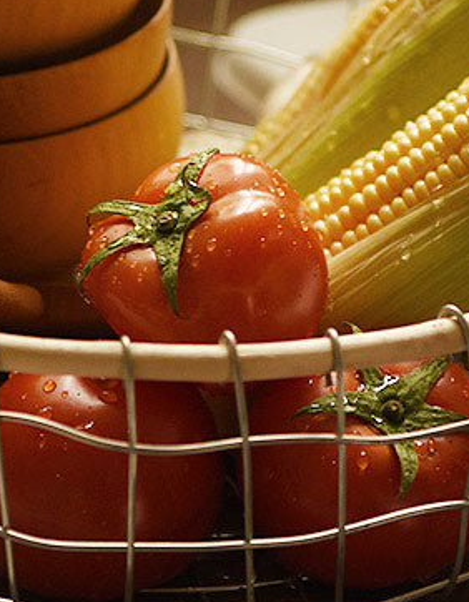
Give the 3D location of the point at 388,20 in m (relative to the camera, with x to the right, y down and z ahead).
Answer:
(0.06, -0.12, 0.66)

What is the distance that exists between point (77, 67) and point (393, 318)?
0.15m

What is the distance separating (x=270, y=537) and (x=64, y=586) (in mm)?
70

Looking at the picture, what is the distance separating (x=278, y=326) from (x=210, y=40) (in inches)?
13.3

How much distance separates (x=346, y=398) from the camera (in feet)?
1.74

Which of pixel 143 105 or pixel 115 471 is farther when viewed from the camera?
pixel 143 105

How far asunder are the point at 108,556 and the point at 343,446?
0.28 ft

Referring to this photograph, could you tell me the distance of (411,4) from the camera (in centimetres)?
66

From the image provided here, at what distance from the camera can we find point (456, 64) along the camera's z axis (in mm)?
645

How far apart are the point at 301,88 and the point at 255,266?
21 cm

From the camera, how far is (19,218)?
1.96 ft

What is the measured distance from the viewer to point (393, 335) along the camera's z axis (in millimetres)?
479

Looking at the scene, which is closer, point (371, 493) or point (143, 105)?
point (371, 493)

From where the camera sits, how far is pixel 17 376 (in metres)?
0.54

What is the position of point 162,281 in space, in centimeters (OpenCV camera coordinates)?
(-2, -1, 50)

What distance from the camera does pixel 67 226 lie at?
61 cm

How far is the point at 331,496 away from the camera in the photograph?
521 mm

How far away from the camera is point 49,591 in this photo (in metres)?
0.54

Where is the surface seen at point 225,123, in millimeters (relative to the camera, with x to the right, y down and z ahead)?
(-5, -94, 850)

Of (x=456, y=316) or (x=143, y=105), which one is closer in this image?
(x=456, y=316)

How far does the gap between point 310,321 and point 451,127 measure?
0.10 meters
